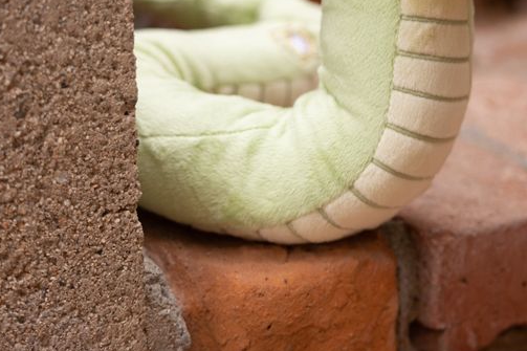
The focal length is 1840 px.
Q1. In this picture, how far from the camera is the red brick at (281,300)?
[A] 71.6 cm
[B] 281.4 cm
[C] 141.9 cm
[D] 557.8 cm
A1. A

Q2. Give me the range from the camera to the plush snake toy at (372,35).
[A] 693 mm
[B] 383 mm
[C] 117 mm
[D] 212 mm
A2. A

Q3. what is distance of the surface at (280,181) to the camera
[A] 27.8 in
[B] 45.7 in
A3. A

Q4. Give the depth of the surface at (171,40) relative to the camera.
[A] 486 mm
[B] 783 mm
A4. B

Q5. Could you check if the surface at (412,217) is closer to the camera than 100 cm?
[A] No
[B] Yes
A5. B

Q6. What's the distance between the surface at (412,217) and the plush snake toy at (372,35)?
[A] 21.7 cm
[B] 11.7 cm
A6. B

